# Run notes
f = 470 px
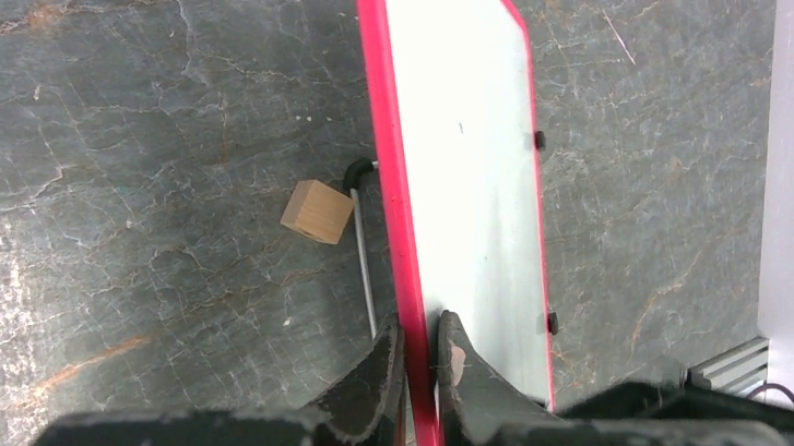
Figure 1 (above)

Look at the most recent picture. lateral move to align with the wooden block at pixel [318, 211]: 6.3 centimeters left.
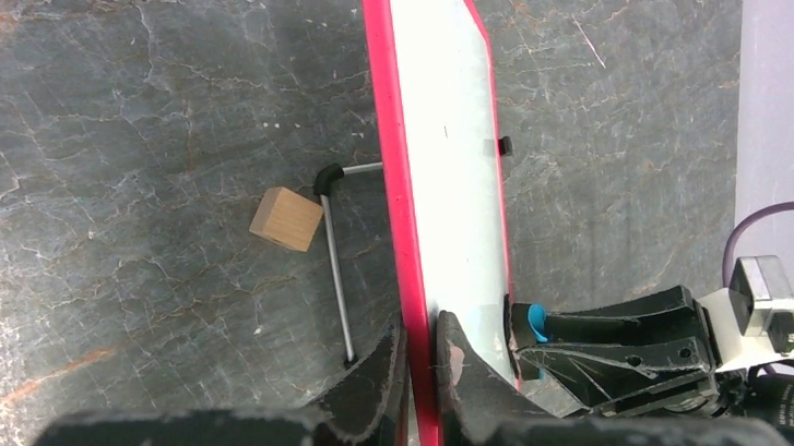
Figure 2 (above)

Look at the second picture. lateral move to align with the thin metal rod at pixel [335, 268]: 6.3 centimeters left.
